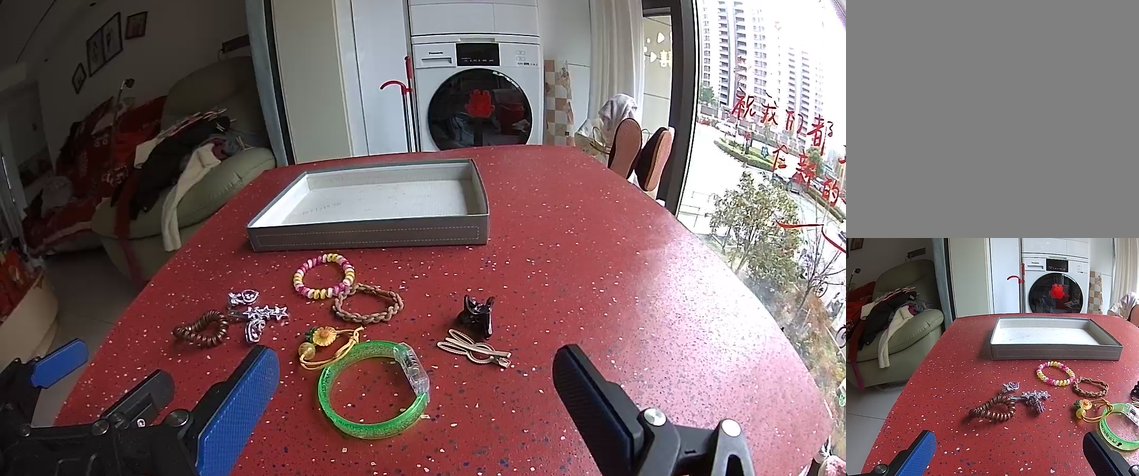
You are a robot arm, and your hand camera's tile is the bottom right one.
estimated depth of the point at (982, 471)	15.3 cm
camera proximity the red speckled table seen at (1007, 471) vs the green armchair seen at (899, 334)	the red speckled table
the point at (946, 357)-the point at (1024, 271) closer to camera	the point at (946, 357)
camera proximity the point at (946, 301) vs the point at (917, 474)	the point at (917, 474)
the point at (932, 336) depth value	110.8 cm
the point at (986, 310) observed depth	126.3 cm
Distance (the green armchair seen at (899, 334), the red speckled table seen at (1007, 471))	108.9 cm
